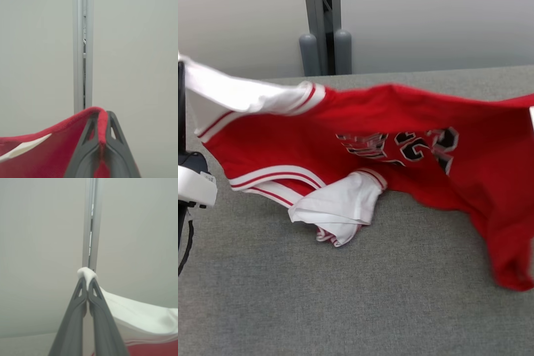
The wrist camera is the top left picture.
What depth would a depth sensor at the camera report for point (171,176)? ~0.588 metres
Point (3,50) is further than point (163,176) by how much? ~0.203 metres
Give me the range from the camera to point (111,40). ~0.639 metres
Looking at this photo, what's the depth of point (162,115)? ~0.590 metres
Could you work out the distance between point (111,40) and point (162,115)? ~0.319 metres
